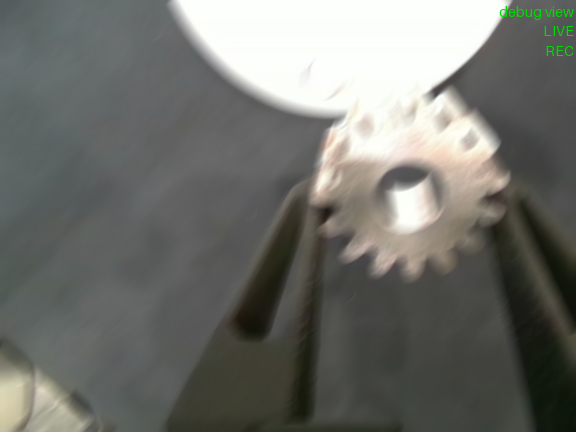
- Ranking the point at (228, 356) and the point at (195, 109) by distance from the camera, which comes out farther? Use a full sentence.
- In this photo, of the point at (228, 356) and the point at (195, 109), the more distant one is the point at (195, 109).
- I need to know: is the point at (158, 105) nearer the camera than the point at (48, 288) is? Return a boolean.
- True
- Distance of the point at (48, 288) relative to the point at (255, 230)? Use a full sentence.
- The real-world distance between the point at (255, 230) and the point at (48, 288) is approximately 11.6 centimeters.
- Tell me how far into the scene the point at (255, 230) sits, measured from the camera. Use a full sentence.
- The range from the camera to the point at (255, 230) is 22.5 centimeters.
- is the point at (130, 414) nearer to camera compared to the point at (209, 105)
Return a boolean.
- False
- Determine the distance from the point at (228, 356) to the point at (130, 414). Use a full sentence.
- The 3D distance between the point at (228, 356) and the point at (130, 414) comes to 23.5 centimeters.
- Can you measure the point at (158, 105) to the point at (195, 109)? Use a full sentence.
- The distance separating the point at (158, 105) and the point at (195, 109) is roughly 1.7 centimeters.
